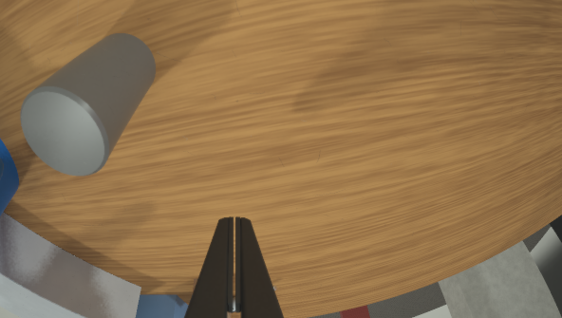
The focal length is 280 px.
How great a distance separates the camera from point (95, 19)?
0.288ft

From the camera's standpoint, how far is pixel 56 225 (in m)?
0.169

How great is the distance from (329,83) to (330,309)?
30.6 cm

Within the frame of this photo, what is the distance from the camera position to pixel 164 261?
206 millimetres

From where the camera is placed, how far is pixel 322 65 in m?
0.119

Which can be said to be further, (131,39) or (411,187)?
(411,187)

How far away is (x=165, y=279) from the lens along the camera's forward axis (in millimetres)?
228

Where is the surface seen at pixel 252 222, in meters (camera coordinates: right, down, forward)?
(-0.018, 0.043, 0.182)

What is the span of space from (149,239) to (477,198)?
280mm

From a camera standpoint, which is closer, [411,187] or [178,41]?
[178,41]

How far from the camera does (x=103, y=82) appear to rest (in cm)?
6.6

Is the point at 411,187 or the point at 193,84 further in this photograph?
the point at 411,187

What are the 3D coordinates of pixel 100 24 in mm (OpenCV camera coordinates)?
(-75, -57, 90)

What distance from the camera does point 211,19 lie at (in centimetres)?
9.9

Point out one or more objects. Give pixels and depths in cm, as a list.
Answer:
- cylinder [87, 104]: 5.7 cm
- box [52, 286]: 16.2 cm

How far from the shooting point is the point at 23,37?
82 millimetres

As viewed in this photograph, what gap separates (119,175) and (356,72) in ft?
0.463

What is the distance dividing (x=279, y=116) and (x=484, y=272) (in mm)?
2516
